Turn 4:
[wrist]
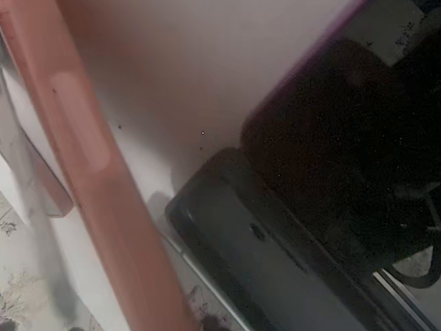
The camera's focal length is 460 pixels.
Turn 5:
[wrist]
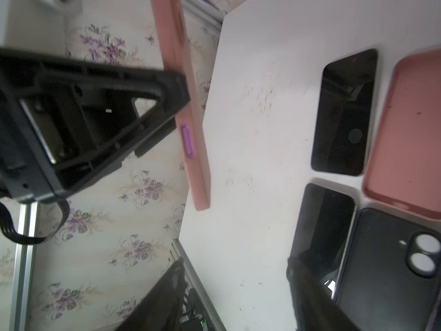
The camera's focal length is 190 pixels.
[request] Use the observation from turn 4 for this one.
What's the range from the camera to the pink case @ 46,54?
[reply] approx. 9.3 cm
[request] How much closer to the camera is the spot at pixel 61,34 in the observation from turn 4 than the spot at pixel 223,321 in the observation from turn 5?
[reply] 31.4 cm
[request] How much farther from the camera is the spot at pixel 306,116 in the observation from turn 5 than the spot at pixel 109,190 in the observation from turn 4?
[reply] 20.5 cm
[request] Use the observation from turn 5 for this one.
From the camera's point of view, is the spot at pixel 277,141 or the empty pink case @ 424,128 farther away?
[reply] the spot at pixel 277,141
